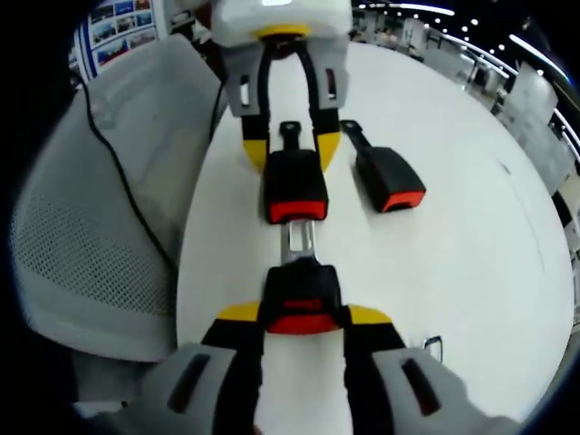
Check whether the distance from the camera to the spot at pixel (289, 247) exceeds 100 millimetres.
Yep.

Range to the spot at pixel (160, 286)? Spell it out.
One hundred thirty-nine millimetres.

What depth would a depth sensor at the camera report for the spot at pixel (281, 111)? Spell it out.
Two hundred sixty-four millimetres.

how much farther is the spot at pixel (279, 114) compared to the spot at pixel (147, 275)
Spell it out.
One hundred twenty-eight millimetres.

